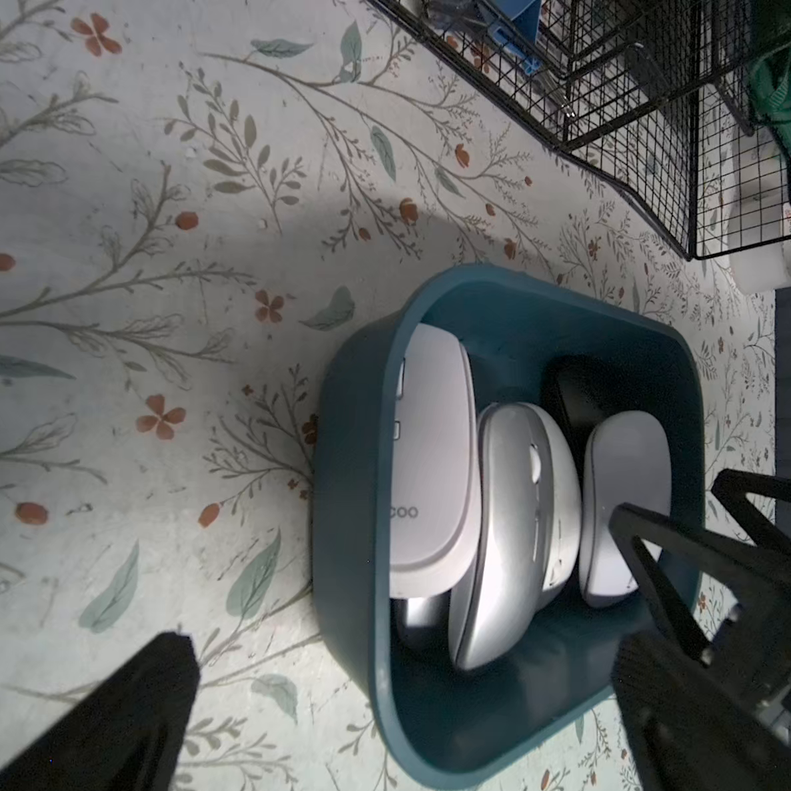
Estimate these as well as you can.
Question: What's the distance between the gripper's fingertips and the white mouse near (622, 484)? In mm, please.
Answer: 191 millimeters

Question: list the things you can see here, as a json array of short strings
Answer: ["blue bin", "computer mice", "black wire basket", "floral patterned surface", "black gripper"]

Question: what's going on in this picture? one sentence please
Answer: a blue bin holding several computer mice sits on a floral patterned surface, with black gripper parts at the edges and a black wire basket nearby.

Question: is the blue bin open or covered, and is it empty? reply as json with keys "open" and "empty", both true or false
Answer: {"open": true, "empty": false}

